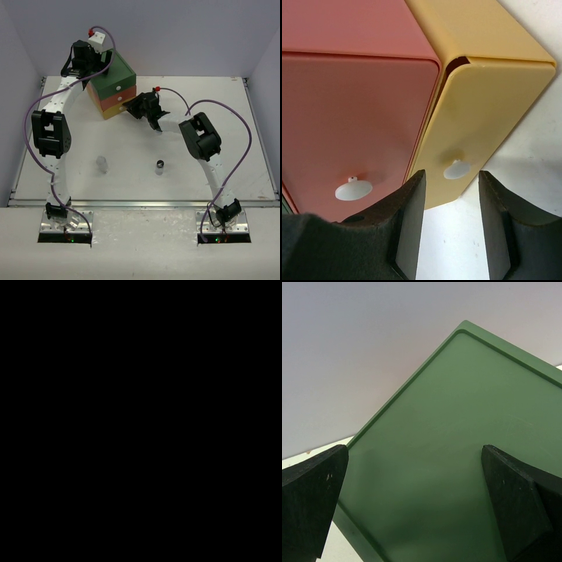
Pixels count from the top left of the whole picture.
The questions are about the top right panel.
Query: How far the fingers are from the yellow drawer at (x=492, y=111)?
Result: approximately 5.0 cm
